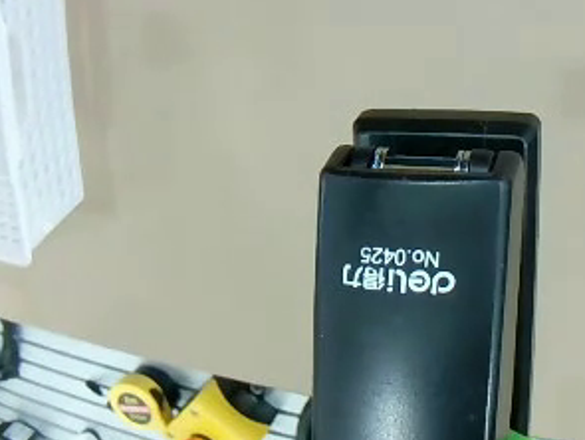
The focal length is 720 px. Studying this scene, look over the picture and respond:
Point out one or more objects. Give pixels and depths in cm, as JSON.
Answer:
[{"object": "stapler", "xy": [407, 385], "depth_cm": 10.1}]

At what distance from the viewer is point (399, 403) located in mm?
102

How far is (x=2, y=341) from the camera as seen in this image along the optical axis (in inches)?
31.17

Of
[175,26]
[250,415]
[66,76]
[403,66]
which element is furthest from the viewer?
[250,415]

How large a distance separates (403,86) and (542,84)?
7.1cm

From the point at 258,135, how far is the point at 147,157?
0.262 ft

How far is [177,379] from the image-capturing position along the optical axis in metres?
0.715

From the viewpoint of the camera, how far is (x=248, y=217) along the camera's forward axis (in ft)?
1.413

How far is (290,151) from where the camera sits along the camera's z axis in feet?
1.317

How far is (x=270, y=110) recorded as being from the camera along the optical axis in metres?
0.395

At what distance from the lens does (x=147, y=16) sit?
39.9 centimetres

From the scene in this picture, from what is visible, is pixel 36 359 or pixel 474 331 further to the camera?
pixel 36 359

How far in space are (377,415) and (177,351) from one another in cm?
41.5

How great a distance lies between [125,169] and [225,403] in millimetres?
288

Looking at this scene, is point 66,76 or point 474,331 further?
point 66,76

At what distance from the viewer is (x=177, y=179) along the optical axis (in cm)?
43.9

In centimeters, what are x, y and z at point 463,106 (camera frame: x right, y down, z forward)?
(8.5, -5.8, 35.4)

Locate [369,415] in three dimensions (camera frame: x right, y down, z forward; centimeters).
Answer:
(1.1, 2.9, 10.4)
